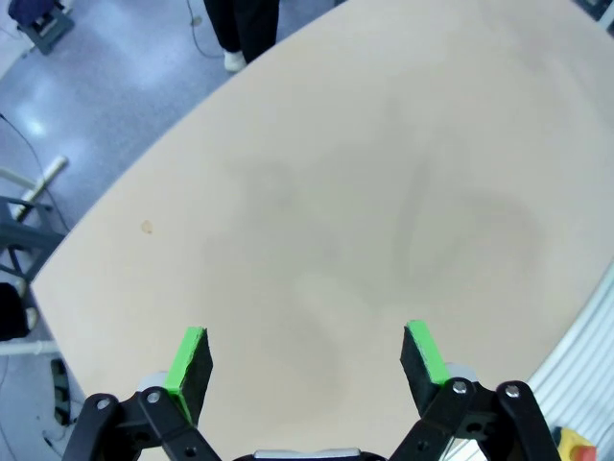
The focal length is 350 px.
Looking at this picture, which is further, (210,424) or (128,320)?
(128,320)

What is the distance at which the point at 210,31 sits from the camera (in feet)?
5.38

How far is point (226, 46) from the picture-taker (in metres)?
1.39

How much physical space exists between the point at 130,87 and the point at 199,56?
0.42 meters

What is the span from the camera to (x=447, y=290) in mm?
398

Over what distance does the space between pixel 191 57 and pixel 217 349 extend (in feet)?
5.59

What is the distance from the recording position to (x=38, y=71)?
183.1 centimetres

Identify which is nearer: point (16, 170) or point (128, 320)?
point (128, 320)

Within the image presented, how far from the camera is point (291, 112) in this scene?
1.530 feet

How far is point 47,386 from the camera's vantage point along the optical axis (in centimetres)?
137.8

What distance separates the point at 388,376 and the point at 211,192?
32.8 cm

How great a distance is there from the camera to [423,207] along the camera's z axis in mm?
420

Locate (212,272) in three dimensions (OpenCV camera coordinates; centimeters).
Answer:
(-12.0, 4.5, 43.6)

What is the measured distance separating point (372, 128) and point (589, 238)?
0.36 m

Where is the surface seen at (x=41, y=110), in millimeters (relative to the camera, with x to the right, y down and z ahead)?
(-1753, -841, 1728)

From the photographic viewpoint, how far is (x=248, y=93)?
481 mm

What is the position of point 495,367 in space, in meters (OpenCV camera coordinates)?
(0.238, 0.163, 0.371)

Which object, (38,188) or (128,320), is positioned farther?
(38,188)

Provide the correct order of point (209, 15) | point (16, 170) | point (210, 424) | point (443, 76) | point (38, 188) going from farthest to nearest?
1. point (16, 170)
2. point (38, 188)
3. point (209, 15)
4. point (443, 76)
5. point (210, 424)

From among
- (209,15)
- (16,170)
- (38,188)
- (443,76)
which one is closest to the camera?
(443,76)

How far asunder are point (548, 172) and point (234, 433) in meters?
0.56

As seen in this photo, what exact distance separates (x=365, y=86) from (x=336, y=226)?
209 mm

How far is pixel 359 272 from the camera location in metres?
0.41
